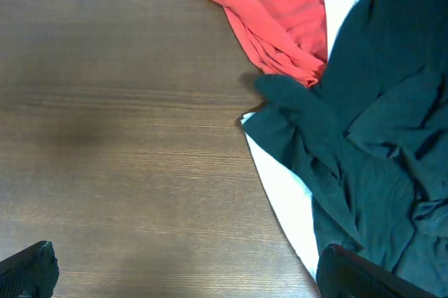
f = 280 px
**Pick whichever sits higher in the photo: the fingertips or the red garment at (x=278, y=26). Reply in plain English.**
In the photo, the red garment at (x=278, y=26) appears higher than the fingertips.

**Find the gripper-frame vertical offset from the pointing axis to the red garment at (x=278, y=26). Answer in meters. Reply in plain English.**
You'd move 0.073 m up.

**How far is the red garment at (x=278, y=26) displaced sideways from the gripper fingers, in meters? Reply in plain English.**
0.137 m to the right, roughly.

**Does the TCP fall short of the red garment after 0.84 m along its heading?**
no

